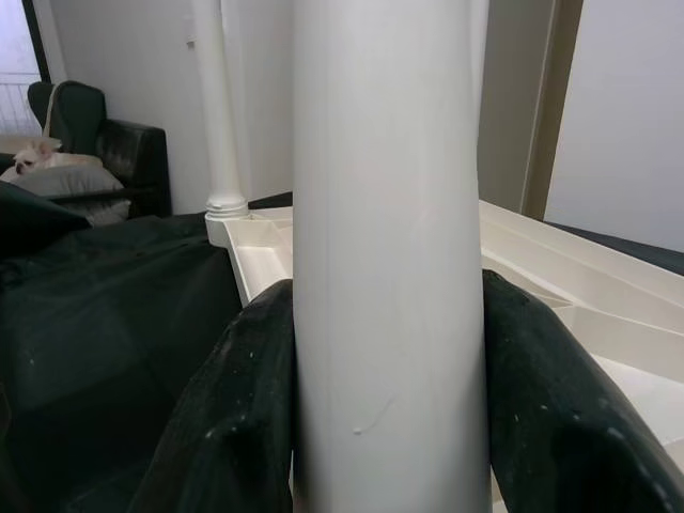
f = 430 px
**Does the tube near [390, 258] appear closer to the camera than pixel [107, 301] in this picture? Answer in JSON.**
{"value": true}

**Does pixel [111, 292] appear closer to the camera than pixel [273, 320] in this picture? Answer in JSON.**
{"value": false}

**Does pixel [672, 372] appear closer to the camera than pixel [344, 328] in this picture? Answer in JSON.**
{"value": false}

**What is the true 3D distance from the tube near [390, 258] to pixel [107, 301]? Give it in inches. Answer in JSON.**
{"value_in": 13.9}

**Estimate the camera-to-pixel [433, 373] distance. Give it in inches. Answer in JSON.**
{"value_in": 2.7}

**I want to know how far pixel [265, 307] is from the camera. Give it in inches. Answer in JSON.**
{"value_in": 2.9}

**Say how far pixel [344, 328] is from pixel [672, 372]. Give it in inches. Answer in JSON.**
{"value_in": 11.1}

